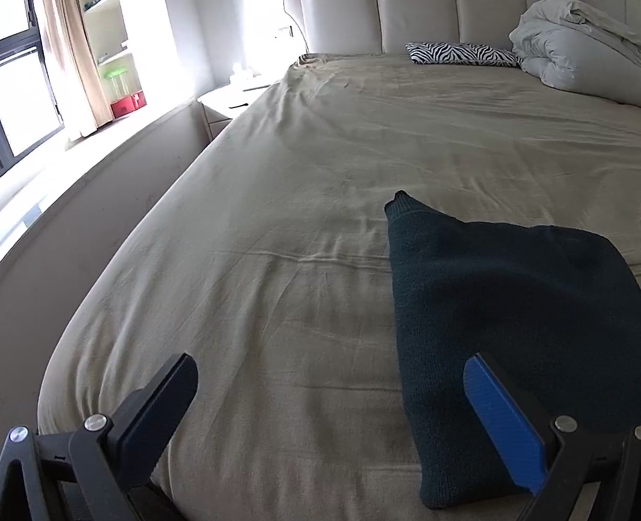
1. What distance is the surface at (444, 70) from the camera at?
[1] 584 mm
[2] 295 mm
[3] 1158 mm
3
2. depth of the surface at (241, 203)
[1] 278 mm
[2] 1160 mm
[3] 448 mm
[4] 721 mm
3
3. I'm checking: the surface at (317, 222) further than 500 mm from the camera?
[1] Yes
[2] No
2
4. From the surface at (460, 264), how far is the surface at (241, 203)?
[1] 323 mm
[2] 161 mm
[3] 647 mm
[4] 80 mm
1
5. which is deeper the surface at (394, 20) or the surface at (460, 264)
[1] the surface at (394, 20)
[2] the surface at (460, 264)
1
6. So how far away from us is the surface at (558, 367) in this picture?
[1] 519 mm
[2] 148 mm
[3] 277 mm
[4] 972 mm
2
